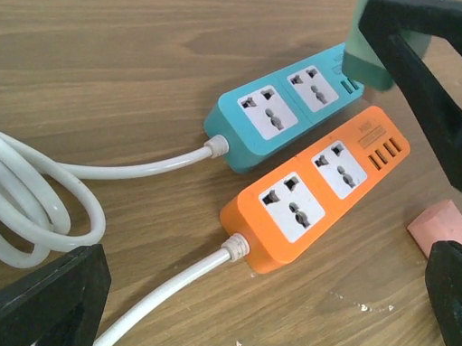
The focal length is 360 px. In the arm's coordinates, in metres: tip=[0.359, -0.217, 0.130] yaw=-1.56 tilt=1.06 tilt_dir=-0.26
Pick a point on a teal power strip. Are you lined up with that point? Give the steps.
Teal power strip: pixel (279, 113)
Where the gripper would land if lowered straight down: (170, 310)
Gap right in the picture ≈ 0.050 m
Gap up in the picture ≈ 0.120 m
Picture right, in the arm's axes = (cos(yaw), sin(yaw)) = (cos(-1.56), sin(-1.56)) = (0.011, -1.000)
Picture up, in the arm's axes = (-sin(yaw), cos(yaw)) = (1.000, 0.011)
Move = gap right × picture right + gap up × picture up = 0.050 × (0.011, -1.000) + 0.120 × (1.000, 0.011) = (0.121, -0.049) m
Goal = tip + move = (0.359, -0.217) + (0.121, -0.049) = (0.480, -0.266) m
Length of the move = √(0.121² + (-0.049)²) = 0.131 m
Lined up (within 0.02 m)? 0.131 ≥ 0.02, so no
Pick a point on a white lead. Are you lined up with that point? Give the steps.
White lead: pixel (139, 170)
Where the gripper would land if lowered straight down: (170, 310)
Gap right in the picture ≈ -0.030 m
Gap up in the picture ≈ 0.071 m
Picture right, in the arm's axes = (cos(yaw), sin(yaw)) = (cos(-1.56), sin(-1.56)) = (0.011, -1.000)
Picture up, in the arm's axes = (-sin(yaw), cos(yaw)) = (1.000, 0.011)
Move = gap right × picture right + gap up × picture up = -0.030 × (0.011, -1.000) + 0.071 × (1.000, 0.011) = (0.071, 0.031) m
Goal = tip + move = (0.359, -0.217) + (0.071, 0.031) = (0.430, -0.186) m
Length of the move = √(0.071² + 0.031²) = 0.077 m
Lined up (within 0.02 m)? 0.077 ≥ 0.02, so no
